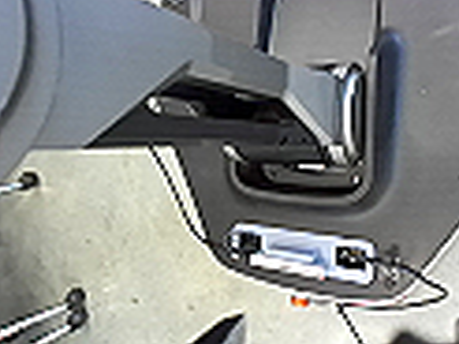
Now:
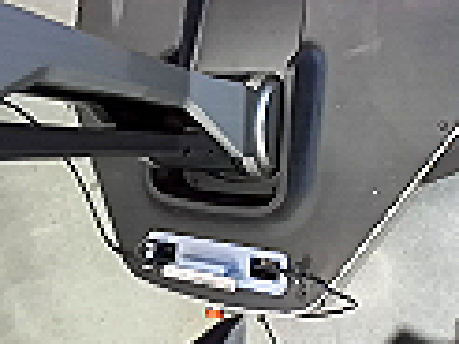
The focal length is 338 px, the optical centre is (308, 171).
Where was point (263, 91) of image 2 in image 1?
[348, 79]
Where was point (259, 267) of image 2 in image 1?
[342, 256]
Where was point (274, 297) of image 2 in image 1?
[360, 286]
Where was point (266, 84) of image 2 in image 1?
[351, 72]
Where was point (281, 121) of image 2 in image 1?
[365, 109]
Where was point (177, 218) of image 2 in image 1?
[261, 210]
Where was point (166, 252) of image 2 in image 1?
[251, 243]
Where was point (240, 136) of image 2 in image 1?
[330, 124]
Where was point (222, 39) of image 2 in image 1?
[296, 34]
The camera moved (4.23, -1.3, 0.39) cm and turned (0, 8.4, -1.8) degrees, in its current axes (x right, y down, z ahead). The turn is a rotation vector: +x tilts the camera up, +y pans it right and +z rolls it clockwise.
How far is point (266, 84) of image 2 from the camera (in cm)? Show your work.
Match in image 1: (351, 72)
Lens distortion: small
With the camera's turn undone = (351, 72) rotated by (0, -8.4, 1.8) degrees = (304, 73)
Parallax in x = 304 - 266 = 38 px
Pixels from centre = 304 - 308 = -4 px
Depth = (focal length * move right - pixels from centre * move ahead) / parallax = (338 * 4.23 - (-4) * 0.39) / 38 = (1429.74 - (-1.56)) / 38 = 1431.3 / 38 = 37.7 cm
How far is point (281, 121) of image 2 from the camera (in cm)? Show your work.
Match in image 1: (365, 109)
Lens distortion: small
With the camera's turn undone = (365, 109) rotated by (0, -8.4, 1.8) degrees = (317, 111)
Parallax in x = 317 - 281 = 36 px
Pixels from centre = 317 - 308 = 9 px
Depth = (focal length * move right - pixels from centre * move ahead) / parallax = (338 * 4.23 - 9 * 0.39) / 36 = (1429.74 - 3.51) / 36 = 1426.23 / 36 = 39.6 cm
